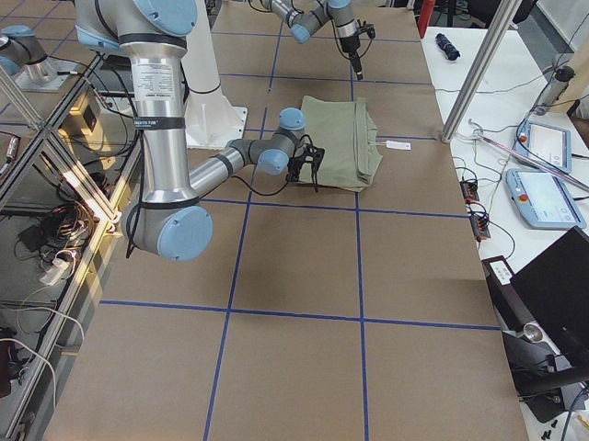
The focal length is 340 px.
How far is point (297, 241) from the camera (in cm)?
115.6
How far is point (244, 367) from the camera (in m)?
0.93
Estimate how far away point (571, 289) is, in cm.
82.5
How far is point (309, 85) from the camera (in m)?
1.66
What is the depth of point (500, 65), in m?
1.96
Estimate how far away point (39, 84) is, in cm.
169.2
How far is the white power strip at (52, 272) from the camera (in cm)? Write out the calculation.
Actual size ≈ 15.5 cm
Endpoints: (43, 282), (62, 261)
Size in pixels = √((62 − 43)² + (282 − 261)²) = 28 px
Depth = focal length × actual size ÷ size in pixels = 340 × 15.5 ÷ 28 = 188.2 cm
